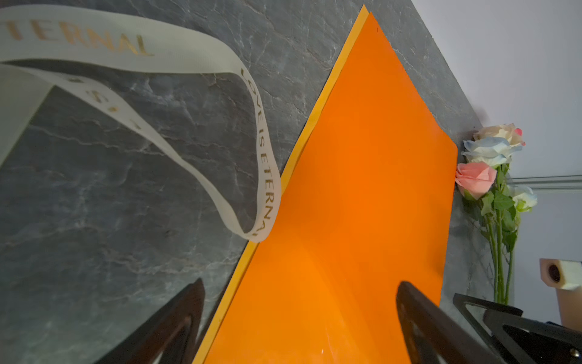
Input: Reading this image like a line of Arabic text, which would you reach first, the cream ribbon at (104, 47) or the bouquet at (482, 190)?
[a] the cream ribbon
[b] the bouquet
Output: b
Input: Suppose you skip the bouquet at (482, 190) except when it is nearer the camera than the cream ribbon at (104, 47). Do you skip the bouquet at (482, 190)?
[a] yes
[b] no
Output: a
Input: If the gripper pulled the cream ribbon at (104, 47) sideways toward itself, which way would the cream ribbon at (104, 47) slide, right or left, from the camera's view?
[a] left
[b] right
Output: b
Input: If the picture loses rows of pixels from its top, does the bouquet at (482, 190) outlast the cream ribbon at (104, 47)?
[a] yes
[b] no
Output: a
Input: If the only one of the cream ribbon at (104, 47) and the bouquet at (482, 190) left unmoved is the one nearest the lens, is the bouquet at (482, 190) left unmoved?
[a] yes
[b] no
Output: b
